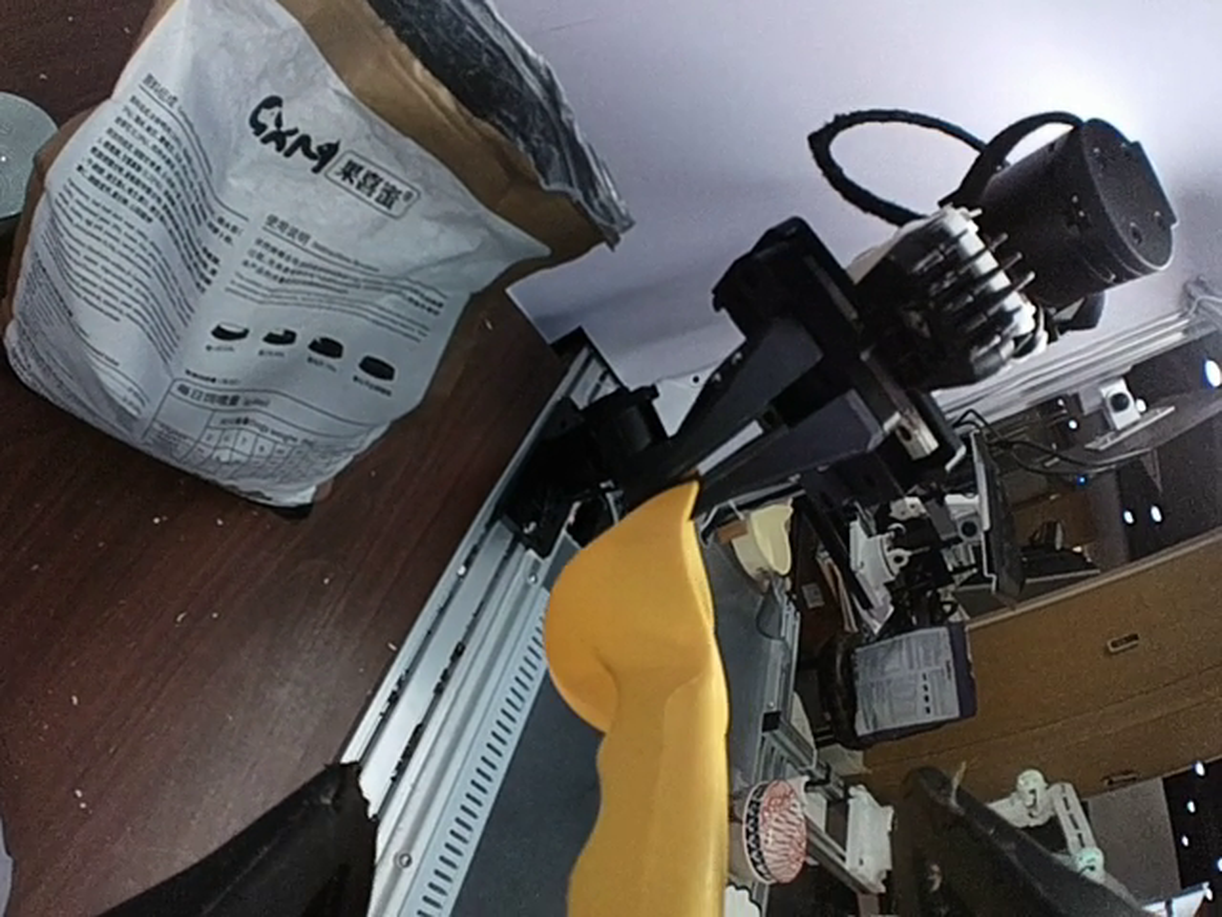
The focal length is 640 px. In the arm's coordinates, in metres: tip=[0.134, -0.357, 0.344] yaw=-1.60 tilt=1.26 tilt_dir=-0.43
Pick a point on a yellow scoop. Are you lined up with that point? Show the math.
Yellow scoop: pixel (634, 660)
Going straight down, the gripper lands at: (635, 810)
Gap right in the picture ≈ 0.020 m
Gap up in the picture ≈ 0.037 m
Picture right, in the arm's axes = (cos(yaw), sin(yaw)) = (cos(-1.60), sin(-1.60)) = (-0.029, -1.000)
Picture up, in the arm's axes = (-sin(yaw), cos(yaw)) = (1.000, -0.029)
Move = gap right * picture right + gap up * picture up = 0.020 * (-0.029, -1.000) + 0.037 * (1.000, -0.029) = (0.036, -0.021) m
Target = tip + move = (0.134, -0.357) + (0.036, -0.021) = (0.170, -0.378) m
Length of the move = sqrt(0.036^2 + (-0.021)^2) = 0.042 m
Lined up (within 0.02 m)? 0.042 >= 0.02, so no
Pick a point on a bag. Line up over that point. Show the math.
Bag: pixel (260, 239)
Going straight down, the gripper lands at: (635, 810)
Gap right in the picture ≈ -0.088 m
Gap up in the picture ≈ 0.178 m
Picture right, in the arm's axes = (cos(yaw), sin(yaw)) = (cos(-1.60), sin(-1.60)) = (-0.029, -1.000)
Picture up, in the arm's axes = (-sin(yaw), cos(yaw)) = (1.000, -0.029)
Move = gap right * picture right + gap up * picture up = -0.088 * (-0.029, -1.000) + 0.178 * (1.000, -0.029) = (0.181, 0.083) m
Target = tip + move = (0.134, -0.357) + (0.181, 0.083) = (0.315, -0.274) m
Length of the move = sqrt(0.181^2 + 0.083^2) = 0.199 m
Lined up already (within 0.02 m)? 0.199 >= 0.02, so no
